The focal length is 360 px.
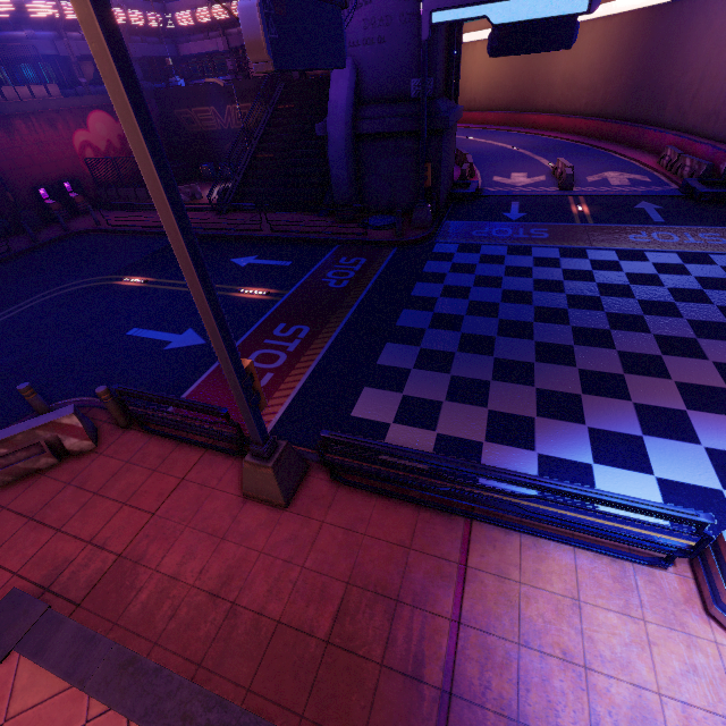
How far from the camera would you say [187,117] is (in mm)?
27859

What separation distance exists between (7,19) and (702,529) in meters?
35.6

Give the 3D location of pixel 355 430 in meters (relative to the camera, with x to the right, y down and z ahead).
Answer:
(-0.15, 1.38, 7.41)

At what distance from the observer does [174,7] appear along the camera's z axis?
90.4ft

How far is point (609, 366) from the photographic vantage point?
8.27m

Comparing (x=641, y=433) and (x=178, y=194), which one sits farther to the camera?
(x=641, y=433)

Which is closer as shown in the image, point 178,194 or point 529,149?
point 178,194

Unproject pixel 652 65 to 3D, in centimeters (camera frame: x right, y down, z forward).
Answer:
(1947, -2001, 2439)

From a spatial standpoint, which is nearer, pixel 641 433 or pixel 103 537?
pixel 103 537

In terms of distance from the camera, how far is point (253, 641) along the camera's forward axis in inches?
180

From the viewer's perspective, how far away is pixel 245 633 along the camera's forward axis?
4637mm

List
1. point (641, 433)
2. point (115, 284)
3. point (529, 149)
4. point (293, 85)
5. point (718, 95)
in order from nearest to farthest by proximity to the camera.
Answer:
point (641, 433)
point (115, 284)
point (718, 95)
point (293, 85)
point (529, 149)

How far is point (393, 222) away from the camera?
16.5m

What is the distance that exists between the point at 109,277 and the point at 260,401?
13.8 m

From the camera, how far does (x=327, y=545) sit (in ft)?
17.8

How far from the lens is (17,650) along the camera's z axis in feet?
15.3

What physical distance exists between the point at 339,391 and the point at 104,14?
6.68 meters

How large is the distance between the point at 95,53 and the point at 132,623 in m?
6.28

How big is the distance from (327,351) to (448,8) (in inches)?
475

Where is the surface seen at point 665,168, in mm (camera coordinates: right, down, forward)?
(17125, -11020, 20562)

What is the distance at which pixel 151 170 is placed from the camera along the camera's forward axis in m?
3.28

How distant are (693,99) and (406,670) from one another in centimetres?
3169

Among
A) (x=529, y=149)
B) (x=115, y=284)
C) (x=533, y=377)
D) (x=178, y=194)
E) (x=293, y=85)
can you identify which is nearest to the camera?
(x=178, y=194)
